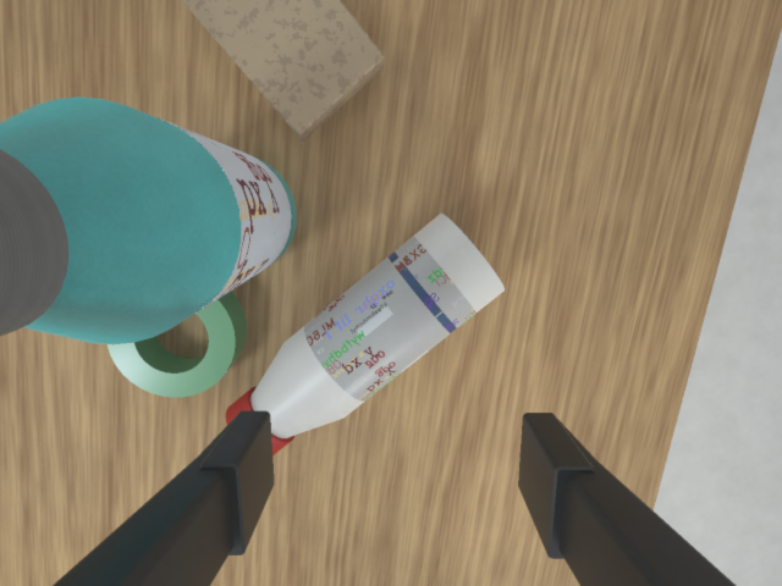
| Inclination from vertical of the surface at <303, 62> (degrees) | 90 |
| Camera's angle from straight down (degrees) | 12 |
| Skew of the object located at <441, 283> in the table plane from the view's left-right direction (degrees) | 39 |
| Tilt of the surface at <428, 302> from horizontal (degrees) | 1 |
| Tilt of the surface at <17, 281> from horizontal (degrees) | 90 |
